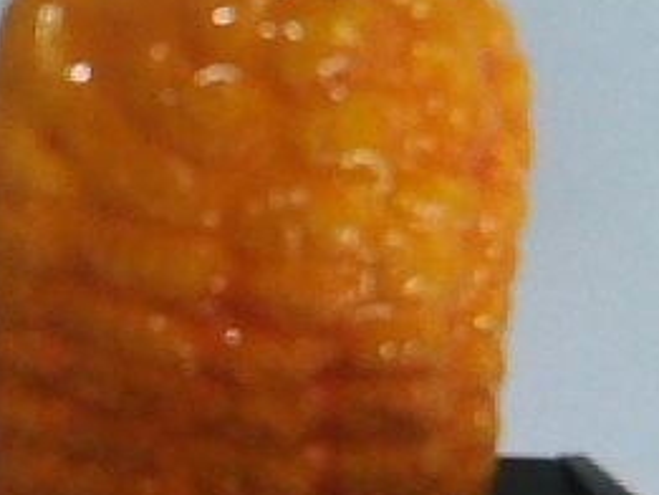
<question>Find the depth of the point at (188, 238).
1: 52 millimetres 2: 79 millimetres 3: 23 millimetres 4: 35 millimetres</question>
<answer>2: 79 millimetres</answer>
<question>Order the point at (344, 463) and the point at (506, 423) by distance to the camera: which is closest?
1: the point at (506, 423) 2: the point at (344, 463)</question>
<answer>2: the point at (344, 463)</answer>
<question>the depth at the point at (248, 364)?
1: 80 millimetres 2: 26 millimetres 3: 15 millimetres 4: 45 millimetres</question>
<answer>1: 80 millimetres</answer>
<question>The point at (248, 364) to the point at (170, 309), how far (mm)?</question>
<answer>6 millimetres.</answer>
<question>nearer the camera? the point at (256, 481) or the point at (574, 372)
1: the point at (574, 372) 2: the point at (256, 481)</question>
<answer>2: the point at (256, 481)</answer>
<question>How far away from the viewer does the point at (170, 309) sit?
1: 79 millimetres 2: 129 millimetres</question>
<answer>1: 79 millimetres</answer>
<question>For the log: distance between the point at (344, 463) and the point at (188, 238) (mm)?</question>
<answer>19 millimetres.</answer>
